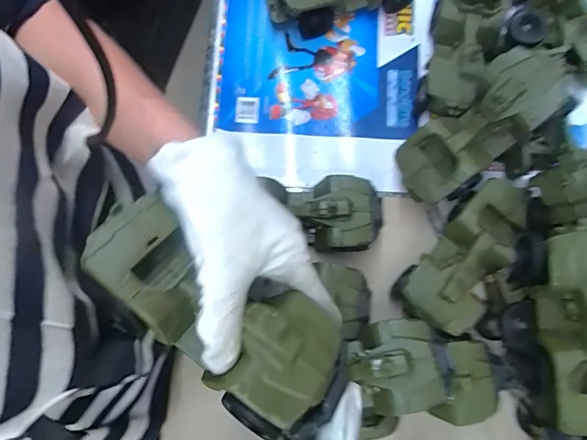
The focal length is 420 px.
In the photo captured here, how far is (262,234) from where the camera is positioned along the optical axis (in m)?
0.266

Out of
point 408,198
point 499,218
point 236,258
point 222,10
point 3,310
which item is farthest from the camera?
point 222,10

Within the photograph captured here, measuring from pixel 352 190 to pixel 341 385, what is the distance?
0.229m

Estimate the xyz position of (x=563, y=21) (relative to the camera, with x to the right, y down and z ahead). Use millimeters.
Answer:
(318, -234, 494)

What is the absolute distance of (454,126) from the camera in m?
0.461

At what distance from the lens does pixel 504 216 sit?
453 mm

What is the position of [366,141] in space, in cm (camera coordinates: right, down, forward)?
(9.2, -9.9, 53.0)

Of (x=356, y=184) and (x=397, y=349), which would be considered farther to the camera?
(x=356, y=184)

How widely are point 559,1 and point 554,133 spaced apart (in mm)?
187

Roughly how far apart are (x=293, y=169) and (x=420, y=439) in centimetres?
34.3

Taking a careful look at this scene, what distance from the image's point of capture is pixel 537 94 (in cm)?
39.6

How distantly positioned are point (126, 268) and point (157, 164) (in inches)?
2.63

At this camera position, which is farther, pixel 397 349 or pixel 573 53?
pixel 573 53

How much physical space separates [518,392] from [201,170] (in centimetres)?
43.2

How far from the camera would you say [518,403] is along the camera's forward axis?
0.470 meters

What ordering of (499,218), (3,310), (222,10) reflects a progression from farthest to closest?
(222,10)
(499,218)
(3,310)

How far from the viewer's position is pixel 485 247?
0.444 meters

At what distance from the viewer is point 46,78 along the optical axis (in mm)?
250

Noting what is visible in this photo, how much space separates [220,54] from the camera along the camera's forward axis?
1.820 feet

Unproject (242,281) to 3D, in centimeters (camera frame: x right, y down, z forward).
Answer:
(-3.2, 3.8, 25.8)

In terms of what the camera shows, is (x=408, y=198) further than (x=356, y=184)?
Yes

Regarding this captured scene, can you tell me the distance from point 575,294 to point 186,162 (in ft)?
1.171

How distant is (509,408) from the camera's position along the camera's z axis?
0.470 meters
